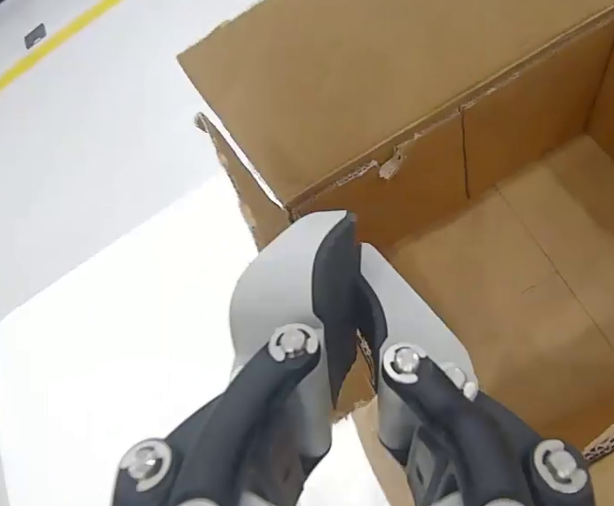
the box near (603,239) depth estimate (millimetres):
370
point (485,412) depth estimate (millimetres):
77
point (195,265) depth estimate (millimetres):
531
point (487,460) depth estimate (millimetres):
66
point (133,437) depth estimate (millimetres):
485
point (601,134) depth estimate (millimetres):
381
